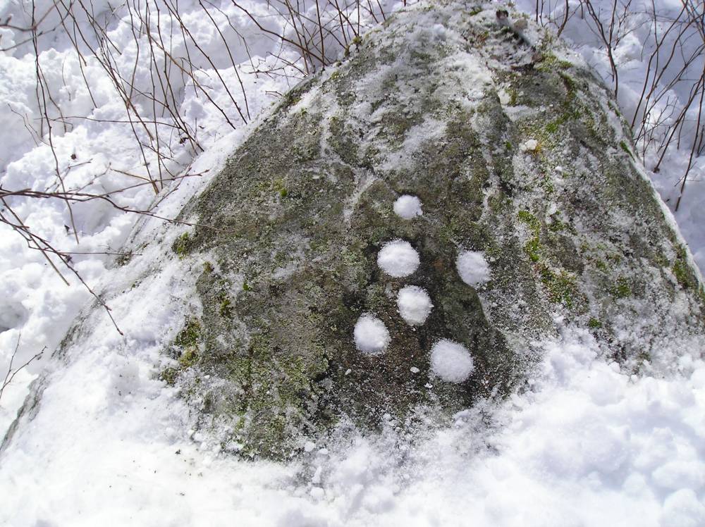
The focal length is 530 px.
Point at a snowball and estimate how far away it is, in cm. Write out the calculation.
Location: (451, 361)
Edge pixels: (433, 345), (469, 376)
Size in the image = √((469 − 433)² + (376 − 345)²) = 48 px
Physical size ≈ 9.0 cm
Depth = focal length × physical size / size in the image = 530 × 9.0 / 48 = 99.4 cm
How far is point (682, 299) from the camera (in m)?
1.105
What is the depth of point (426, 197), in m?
1.149
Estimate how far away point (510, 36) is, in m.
1.367
